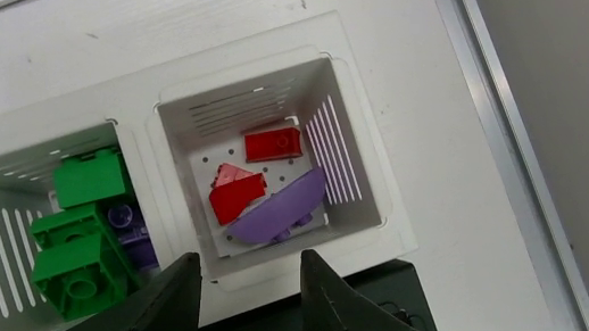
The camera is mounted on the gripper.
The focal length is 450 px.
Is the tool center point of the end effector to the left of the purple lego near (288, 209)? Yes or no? Yes.
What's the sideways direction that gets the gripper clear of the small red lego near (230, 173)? Right.
